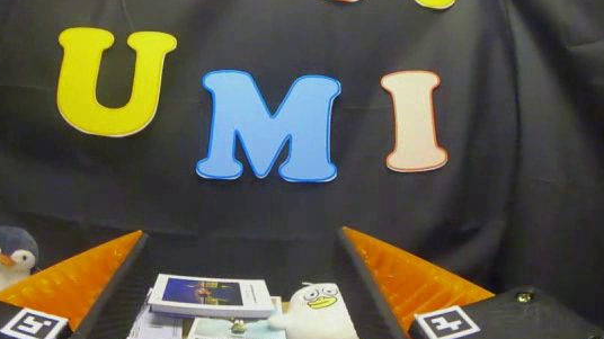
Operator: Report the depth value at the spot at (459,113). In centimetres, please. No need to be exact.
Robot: Looks like 100 centimetres.
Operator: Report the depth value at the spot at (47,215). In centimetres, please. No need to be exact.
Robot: Looks like 85 centimetres.
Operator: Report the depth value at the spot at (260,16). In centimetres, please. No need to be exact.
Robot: Looks like 95 centimetres.
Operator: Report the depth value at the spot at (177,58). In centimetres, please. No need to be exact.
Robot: Looks like 92 centimetres.
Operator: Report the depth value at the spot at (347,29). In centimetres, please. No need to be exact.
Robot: Looks like 99 centimetres.
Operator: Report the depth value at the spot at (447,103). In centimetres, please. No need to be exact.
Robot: Looks like 100 centimetres.
